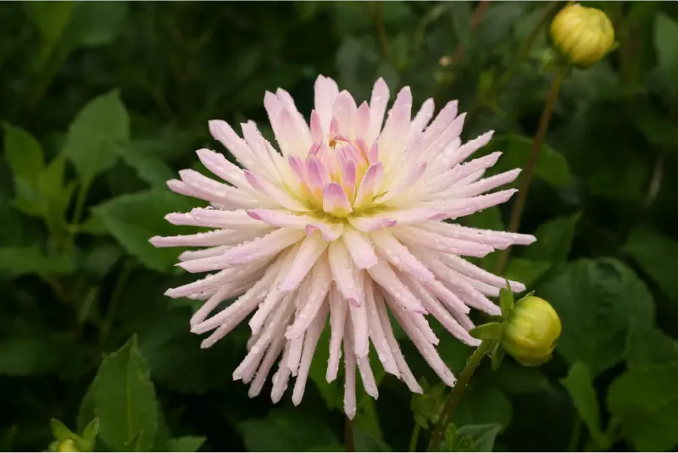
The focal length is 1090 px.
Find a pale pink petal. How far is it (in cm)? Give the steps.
Location: (308, 353)
Opposite edges: (294, 404), (324, 303)
Size in pixels = sqrt((324 - 294)^2 + (404 - 303)^2) = 105 px
Physical size ≈ 3.4 cm
Distance = focal length * physical size / size in pixels = 1090 * 3.4 / 105 = 35.3 cm
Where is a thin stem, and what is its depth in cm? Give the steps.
Location: (531, 165)
Opposite edges: (497, 273), (560, 69)
Size in pixels = sqrt((560 - 497)^2 + (273 - 69)^2) = 214 px
Physical size ≈ 8.9 cm
Distance = focal length * physical size / size in pixels = 1090 * 8.9 / 214 = 45.3 cm
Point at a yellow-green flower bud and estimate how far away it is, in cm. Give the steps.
Location: (531, 331)
Opposite edges: (525, 365), (537, 297)
Size in pixels = sqrt((537 - 525)^2 + (365 - 297)^2) = 69 px
Physical size ≈ 2.1 cm
Distance = focal length * physical size / size in pixels = 1090 * 2.1 / 69 = 33.2 cm
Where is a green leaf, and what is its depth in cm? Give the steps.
Location: (597, 310)
Opposite edges: (593, 375), (604, 258)
Size in pixels = sqrt((604 - 593)^2 + (375 - 258)^2) = 118 px
Physical size ≈ 5.2 cm
Distance = focal length * physical size / size in pixels = 1090 * 5.2 / 118 = 48.0 cm
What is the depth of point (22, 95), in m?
0.63
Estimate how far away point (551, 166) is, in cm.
48.9
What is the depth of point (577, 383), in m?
0.45
